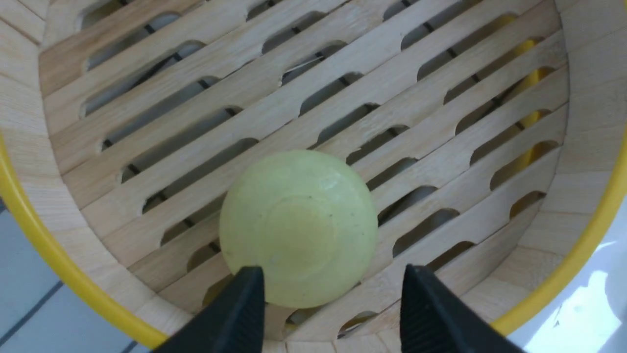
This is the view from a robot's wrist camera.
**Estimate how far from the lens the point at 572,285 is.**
21.1 cm

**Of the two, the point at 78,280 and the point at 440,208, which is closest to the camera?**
the point at 78,280

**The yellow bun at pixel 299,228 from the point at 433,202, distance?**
6.7 cm

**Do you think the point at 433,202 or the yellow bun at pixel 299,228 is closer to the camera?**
the yellow bun at pixel 299,228

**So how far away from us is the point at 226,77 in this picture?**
17.6 cm

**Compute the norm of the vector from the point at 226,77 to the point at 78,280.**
9.0 cm

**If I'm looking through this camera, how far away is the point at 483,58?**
18.9 cm

